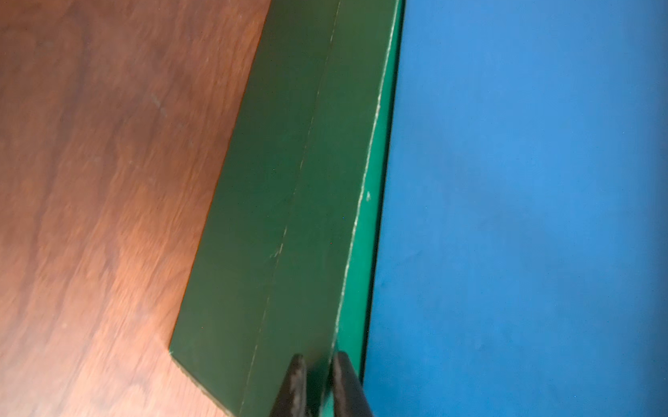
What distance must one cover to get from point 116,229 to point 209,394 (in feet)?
0.30

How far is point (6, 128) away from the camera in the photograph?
0.10 m

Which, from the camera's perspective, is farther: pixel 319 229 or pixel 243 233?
pixel 243 233

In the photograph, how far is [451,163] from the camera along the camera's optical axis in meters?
0.10

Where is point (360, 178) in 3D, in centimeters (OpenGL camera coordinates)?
(0.9, 1.0, -9.9)

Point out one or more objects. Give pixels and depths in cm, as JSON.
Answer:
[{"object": "blue shoebox", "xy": [525, 211], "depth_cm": 9.3}]

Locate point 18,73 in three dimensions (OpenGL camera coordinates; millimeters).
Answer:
(-131, 53, -105)

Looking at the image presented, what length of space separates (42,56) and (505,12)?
0.636 feet

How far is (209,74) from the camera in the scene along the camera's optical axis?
16.8cm

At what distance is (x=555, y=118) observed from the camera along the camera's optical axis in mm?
95

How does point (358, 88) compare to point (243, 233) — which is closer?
point (358, 88)

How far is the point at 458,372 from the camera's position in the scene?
0.301ft

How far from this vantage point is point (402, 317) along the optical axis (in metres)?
0.10

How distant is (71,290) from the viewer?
121mm

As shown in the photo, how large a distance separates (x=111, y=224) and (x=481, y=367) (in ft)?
0.56

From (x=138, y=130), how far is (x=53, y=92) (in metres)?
0.03

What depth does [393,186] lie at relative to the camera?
10.6cm
